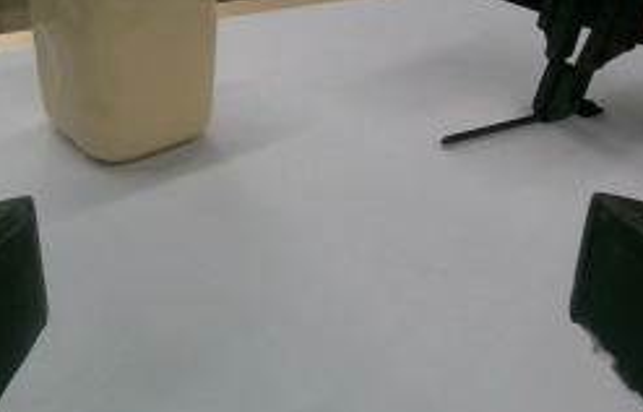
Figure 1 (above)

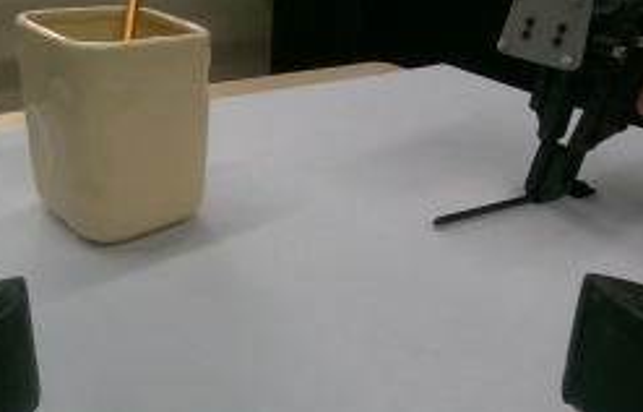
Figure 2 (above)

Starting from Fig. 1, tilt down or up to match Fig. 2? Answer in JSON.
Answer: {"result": "up"}
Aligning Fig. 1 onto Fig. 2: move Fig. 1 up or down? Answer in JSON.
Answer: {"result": "down"}
